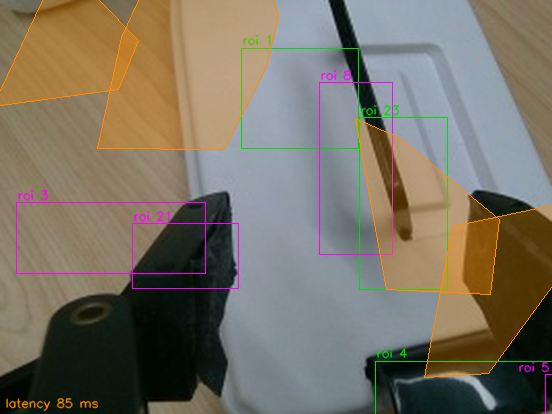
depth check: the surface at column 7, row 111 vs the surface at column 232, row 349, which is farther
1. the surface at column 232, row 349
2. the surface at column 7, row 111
2
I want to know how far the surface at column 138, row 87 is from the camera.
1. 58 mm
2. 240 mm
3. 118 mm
2
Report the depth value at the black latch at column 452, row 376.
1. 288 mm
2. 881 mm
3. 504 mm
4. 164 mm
4
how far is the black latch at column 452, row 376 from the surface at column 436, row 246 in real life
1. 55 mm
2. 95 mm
1
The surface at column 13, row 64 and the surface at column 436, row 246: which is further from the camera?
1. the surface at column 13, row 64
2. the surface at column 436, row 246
1
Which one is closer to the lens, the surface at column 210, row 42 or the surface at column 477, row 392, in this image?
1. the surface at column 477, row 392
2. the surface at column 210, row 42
1
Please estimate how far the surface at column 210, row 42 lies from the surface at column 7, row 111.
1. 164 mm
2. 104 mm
2
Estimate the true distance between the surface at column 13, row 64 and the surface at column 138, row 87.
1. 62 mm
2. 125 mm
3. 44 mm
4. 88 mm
1
